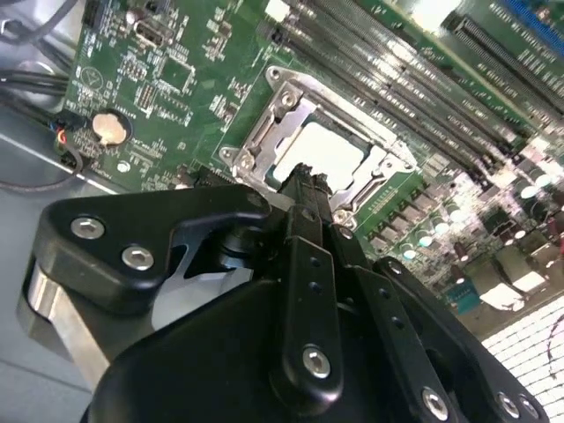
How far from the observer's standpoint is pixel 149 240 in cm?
7.6

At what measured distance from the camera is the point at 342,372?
6.4 cm

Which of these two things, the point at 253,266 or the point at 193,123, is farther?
the point at 193,123

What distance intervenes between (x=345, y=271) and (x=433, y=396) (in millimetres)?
42

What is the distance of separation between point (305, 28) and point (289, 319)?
0.145 meters

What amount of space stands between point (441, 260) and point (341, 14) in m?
0.176

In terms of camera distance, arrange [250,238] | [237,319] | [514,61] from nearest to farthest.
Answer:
1. [237,319]
2. [250,238]
3. [514,61]

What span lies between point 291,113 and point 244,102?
0.028 m

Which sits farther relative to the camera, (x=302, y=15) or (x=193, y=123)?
(x=193, y=123)

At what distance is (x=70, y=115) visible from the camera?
0.666ft

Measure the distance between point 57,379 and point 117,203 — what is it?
111 mm

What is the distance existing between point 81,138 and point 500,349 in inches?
11.79

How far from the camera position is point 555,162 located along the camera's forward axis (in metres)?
0.199

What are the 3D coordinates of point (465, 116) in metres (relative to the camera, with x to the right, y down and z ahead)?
(0.099, -0.050, 0.185)

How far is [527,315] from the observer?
0.220 metres

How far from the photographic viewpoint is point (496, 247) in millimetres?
236

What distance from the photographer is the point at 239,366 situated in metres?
0.063

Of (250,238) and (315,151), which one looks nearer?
(250,238)

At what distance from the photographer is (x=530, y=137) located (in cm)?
18.8

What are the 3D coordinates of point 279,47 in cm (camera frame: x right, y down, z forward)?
(0.0, -8.2, 17.6)

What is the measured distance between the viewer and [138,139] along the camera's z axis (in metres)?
0.213

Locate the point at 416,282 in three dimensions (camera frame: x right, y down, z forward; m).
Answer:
(0.044, 0.024, 0.113)

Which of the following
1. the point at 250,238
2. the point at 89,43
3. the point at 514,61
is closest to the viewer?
the point at 250,238
